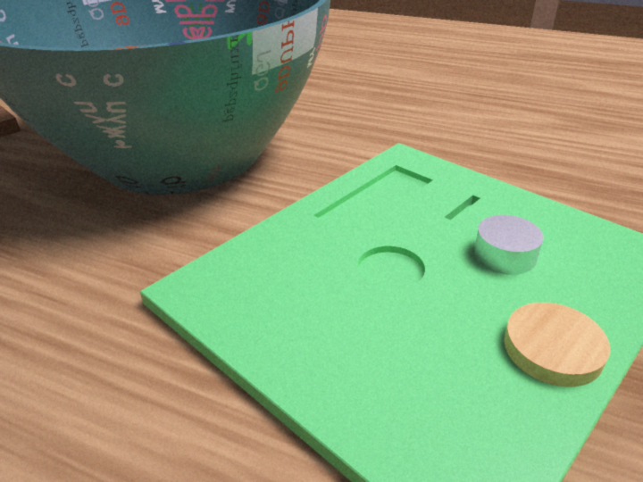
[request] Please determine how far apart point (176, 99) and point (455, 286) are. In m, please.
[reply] 0.159
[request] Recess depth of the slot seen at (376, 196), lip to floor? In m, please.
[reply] 0.004
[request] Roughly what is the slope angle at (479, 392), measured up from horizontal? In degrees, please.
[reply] 0
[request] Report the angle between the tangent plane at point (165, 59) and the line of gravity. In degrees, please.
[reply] 8
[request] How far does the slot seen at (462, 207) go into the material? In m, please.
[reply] 0.006
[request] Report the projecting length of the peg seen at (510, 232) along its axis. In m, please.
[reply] 0.014
